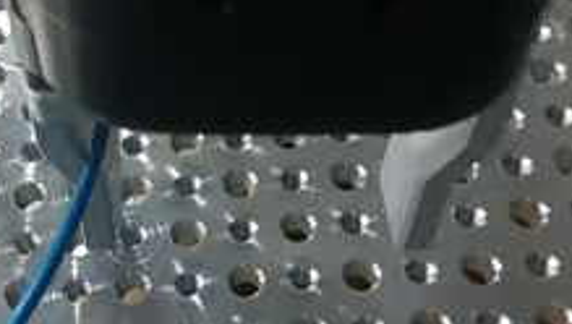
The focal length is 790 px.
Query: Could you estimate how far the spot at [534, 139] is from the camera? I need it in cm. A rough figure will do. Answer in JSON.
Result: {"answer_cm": 22}
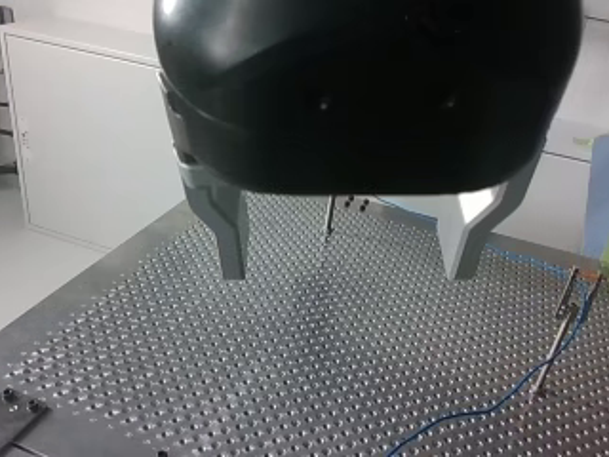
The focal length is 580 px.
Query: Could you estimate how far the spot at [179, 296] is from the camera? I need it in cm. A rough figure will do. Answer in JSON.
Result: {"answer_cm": 75}
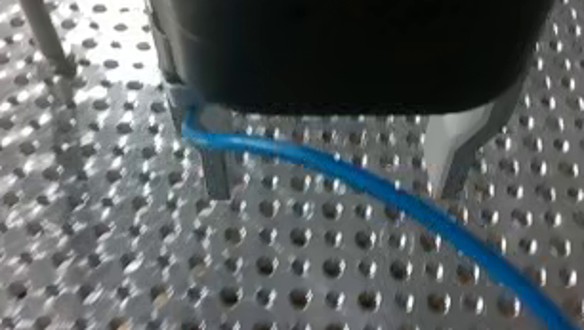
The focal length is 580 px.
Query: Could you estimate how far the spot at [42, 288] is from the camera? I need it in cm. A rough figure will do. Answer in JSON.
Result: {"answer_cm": 23}
